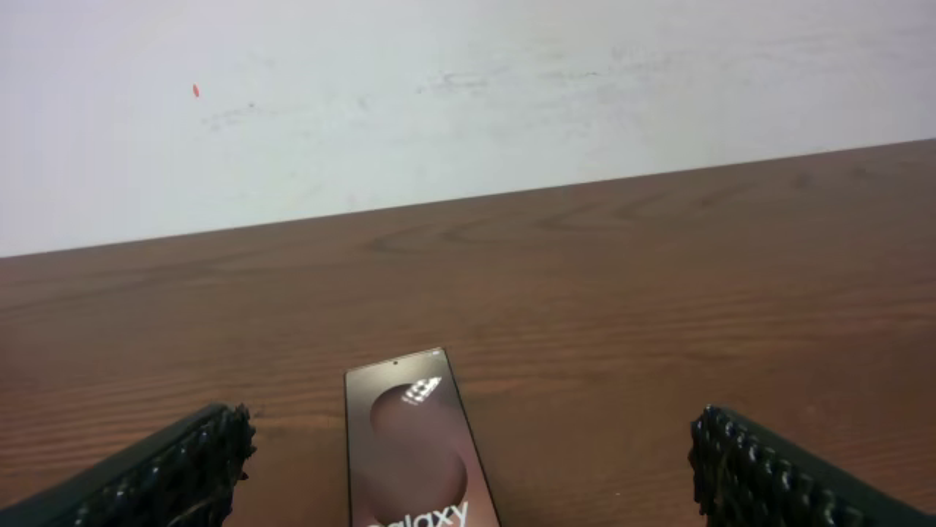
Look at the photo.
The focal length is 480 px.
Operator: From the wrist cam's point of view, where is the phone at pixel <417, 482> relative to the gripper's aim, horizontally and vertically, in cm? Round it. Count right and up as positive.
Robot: -3, -15
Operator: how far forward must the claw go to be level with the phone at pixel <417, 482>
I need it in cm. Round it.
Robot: 11
